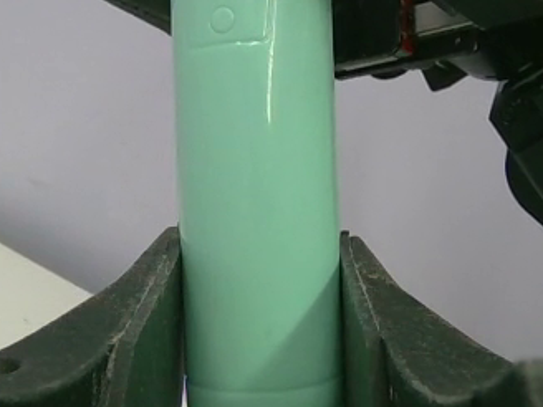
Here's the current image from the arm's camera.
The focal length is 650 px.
The surface at (x=414, y=272) sits deeper in the scene than the mint-green microphone at pixel (x=257, y=95), by 21.8 inches.
The distance between the lens and the surface at (x=411, y=37) is 7.4 inches.
Subtracting the depth of the surface at (x=110, y=333) from that of the surface at (x=278, y=308) gives 1.1 inches.
